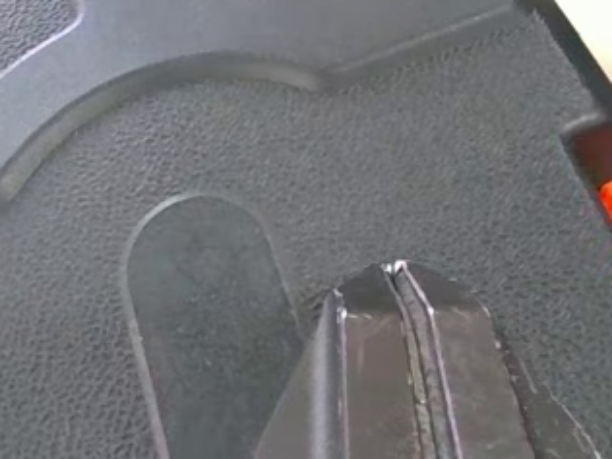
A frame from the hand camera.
Operator: Am I right that point column 287, row 428 is closer to the camera than point column 115, row 86, or not? (Y/N)
Robot: Y
Operator: Distance of the textured lid at pixel column 101, row 173 from the lens? Report lengths in cm. Roughly is fine. Spell it out.
Robot: twelve centimetres
Operator: From the camera, how far is point column 527, row 31? Report lengths in cm. Roughly is fine. Spell it out.
Robot: twelve centimetres
Operator: What depth would a depth sensor at the camera report for point column 84, row 12? Report lengths in cm. Roughly is fine. Spell it out.
Robot: thirteen centimetres
Operator: At what distance from the camera does point column 93, row 370 appear? Report lengths in cm. Roughly is fine. Spell it out.
Robot: ten centimetres
Operator: Given 20 centimetres, is point column 518, row 0 nearer the camera than that? (Y/N)
Robot: Y
Operator: At what distance from the camera does point column 175, row 91 appear? Report lengths in cm. Roughly is fine. Spell it out.
Robot: twelve centimetres
